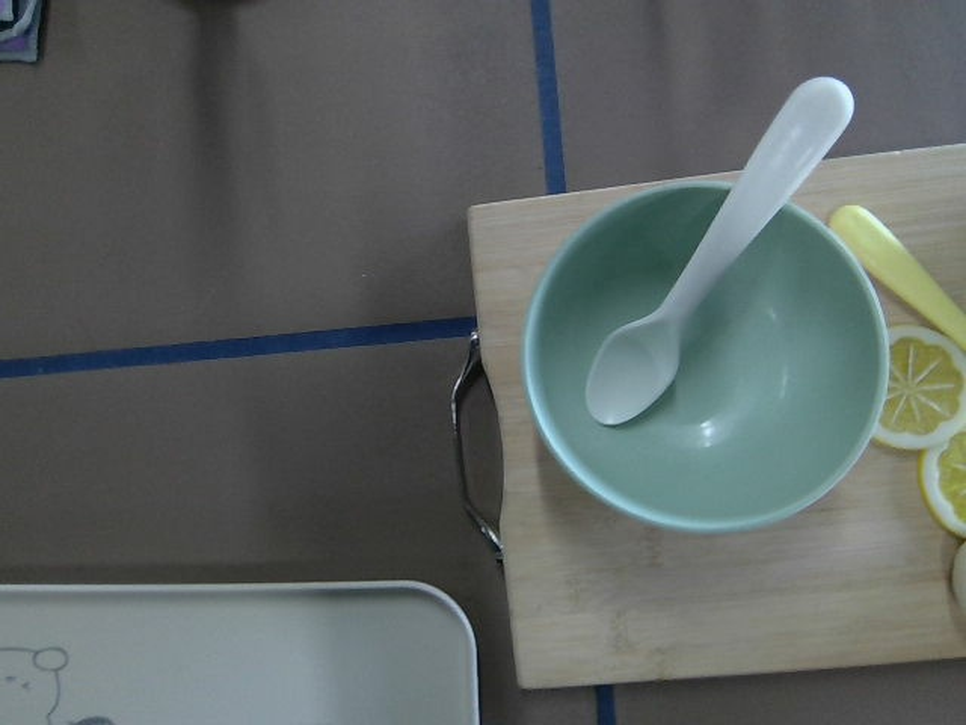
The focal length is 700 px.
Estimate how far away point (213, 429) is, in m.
0.37
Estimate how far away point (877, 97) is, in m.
0.35
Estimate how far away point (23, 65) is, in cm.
39.5
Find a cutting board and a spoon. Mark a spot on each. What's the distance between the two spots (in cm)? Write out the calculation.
Cutting board: pixel (619, 600), depth ≈ 33.1 cm
Spoon: pixel (636, 363), depth ≈ 30.4 cm
Offset across the image ≈ 11.3 cm
Depth offset = 33.1 − 30.4 = 2.7 cm
Distance = √(offset across the image² + depth offset²) = √(11.3² + 2.7²) = 11.6 cm
